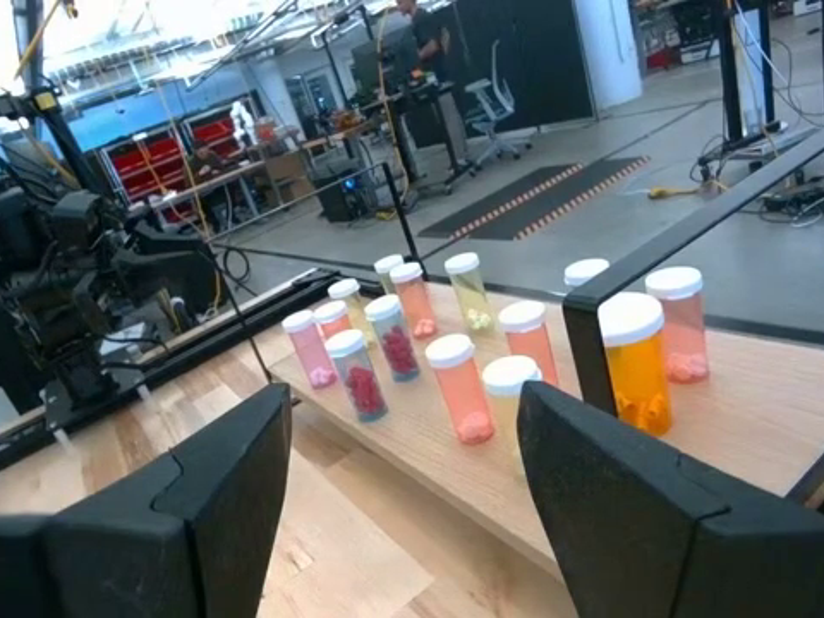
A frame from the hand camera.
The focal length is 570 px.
**Question:** Should the hand be moved left or right to match up with the pink medicine bottle located at 675,284?
**Answer:** right

**Question:** Distance from the end of the fingers to the cap located at 510,369, please. Use cm. A rough figure will do.
**Answer:** 15 centimetres

**Question:** Still short of the pink medicine bottle located at 675,284 after the jaws advance 7.4 centimetres straight ahead?
**Answer:** yes

